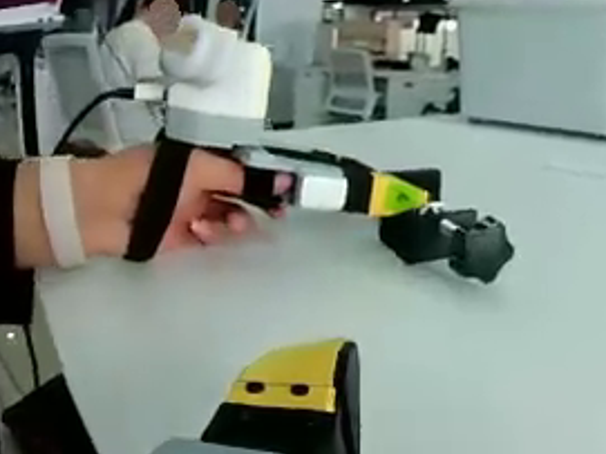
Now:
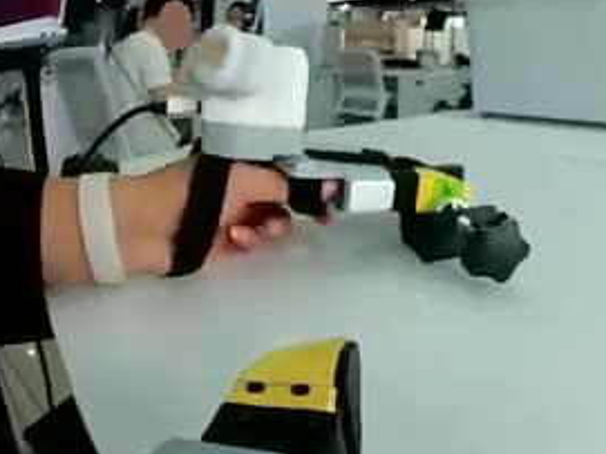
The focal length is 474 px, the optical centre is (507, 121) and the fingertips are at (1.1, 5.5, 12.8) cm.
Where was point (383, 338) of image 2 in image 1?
[372, 336]
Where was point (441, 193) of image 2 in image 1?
[396, 197]
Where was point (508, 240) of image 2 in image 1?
[492, 242]
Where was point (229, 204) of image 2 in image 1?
[185, 190]
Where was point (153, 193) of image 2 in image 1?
[114, 176]
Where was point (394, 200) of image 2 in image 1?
[347, 199]
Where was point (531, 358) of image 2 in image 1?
[513, 357]
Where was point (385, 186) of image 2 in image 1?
[337, 185]
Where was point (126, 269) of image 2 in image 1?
[86, 251]
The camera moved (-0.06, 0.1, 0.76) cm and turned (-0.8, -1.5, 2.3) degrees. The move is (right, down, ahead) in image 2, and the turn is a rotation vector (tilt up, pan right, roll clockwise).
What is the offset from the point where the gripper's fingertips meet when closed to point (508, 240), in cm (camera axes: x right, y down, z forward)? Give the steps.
Match in image 1: (492, 242)
Lens distortion: small
Corrected for the turn = (492, 242) rotated by (0.8, 1.5, -2.3) degrees = (509, 235)
Shift in y = 235 - 240 = -5 px, too small to triangulate
Depth by eye ~ 25.1 cm
Right of the camera = (x - centre x) * depth / focal length = (508 - 507) * 25.1 / 474 = 0.1 cm
Down from the camera = (y - centre y) * depth / focal length = (240 - 121) * 25.1 / 474 = 6.3 cm
From the fingertips = (right, down, depth) - fingertips = (0.1, 6.3, 25.1) - (1.1, 5.5, 12.8) = (-1.0, 0.8, 12.3) cm
Is that point where the fingertips would close? no
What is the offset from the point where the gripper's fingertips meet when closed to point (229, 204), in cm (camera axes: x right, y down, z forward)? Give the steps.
Match in image 1: (185, 190)
Lens distortion: too large to triangulate
Depth by eye ~ 23.1 cm
Right of the camera ~ -15.7 cm
Down from the camera ~ 4.7 cm
From the fingertips = (right, down, depth) - fingertips = (-15.7, 4.7, 23.1) - (1.1, 5.5, 12.8) = (-16.8, -0.8, 10.3) cm
Is that point where the fingertips would close? no
